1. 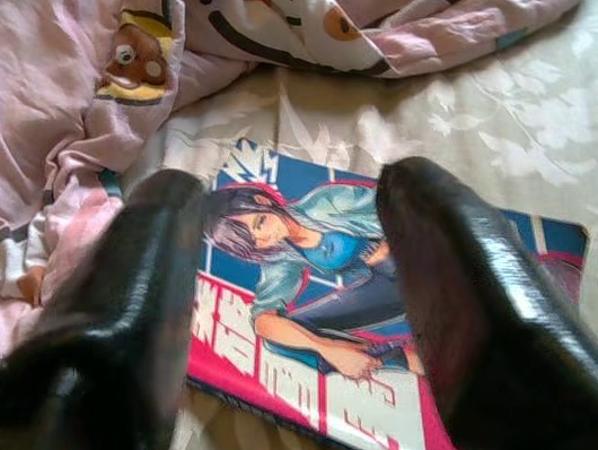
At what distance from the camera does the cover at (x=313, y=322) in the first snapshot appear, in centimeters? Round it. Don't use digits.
twenty-two centimetres

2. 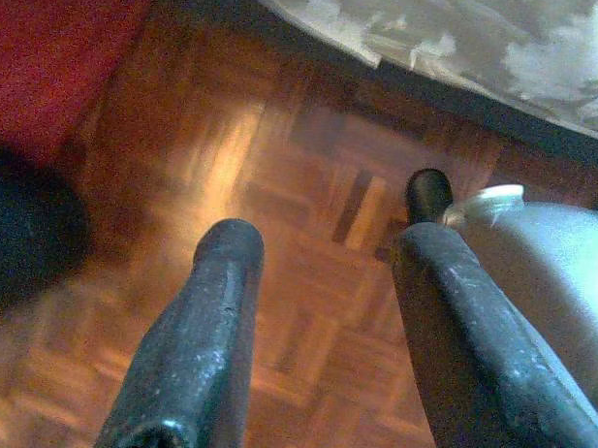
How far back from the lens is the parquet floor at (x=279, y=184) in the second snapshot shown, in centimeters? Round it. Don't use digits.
sixty-three centimetres

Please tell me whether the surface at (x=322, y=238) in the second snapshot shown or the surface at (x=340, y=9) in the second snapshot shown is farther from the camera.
the surface at (x=322, y=238) in the second snapshot shown

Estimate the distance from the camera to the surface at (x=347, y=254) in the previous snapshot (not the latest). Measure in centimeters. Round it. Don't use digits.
twenty-five centimetres

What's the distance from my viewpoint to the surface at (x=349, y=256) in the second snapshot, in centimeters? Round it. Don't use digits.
sixty-four centimetres

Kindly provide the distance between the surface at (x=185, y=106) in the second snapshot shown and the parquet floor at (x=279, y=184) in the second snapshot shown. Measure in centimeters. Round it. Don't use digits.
nineteen centimetres

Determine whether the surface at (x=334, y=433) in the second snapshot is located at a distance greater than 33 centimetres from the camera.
yes

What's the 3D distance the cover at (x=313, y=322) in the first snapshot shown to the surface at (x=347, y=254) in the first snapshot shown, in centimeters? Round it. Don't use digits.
four centimetres

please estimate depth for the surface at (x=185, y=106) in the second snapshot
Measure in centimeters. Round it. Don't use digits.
sixty-two centimetres

